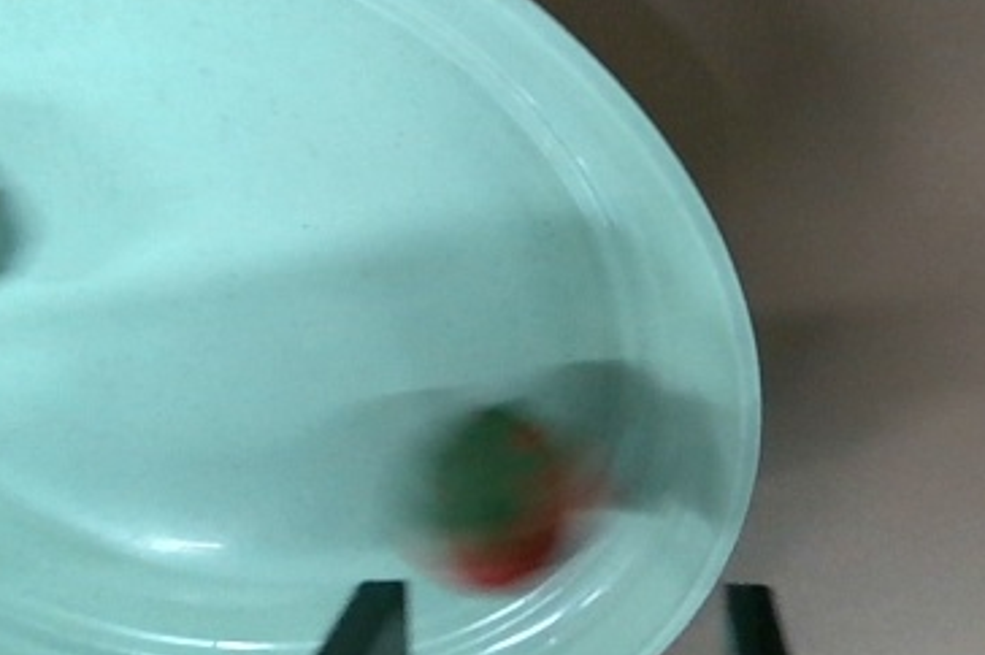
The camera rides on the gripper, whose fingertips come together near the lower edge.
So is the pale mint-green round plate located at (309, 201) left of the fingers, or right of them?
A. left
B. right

A

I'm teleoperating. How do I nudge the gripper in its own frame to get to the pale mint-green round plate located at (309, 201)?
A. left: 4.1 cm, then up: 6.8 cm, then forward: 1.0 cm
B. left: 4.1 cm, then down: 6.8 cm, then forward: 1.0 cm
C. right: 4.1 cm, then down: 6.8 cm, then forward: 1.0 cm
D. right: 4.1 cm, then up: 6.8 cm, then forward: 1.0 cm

A

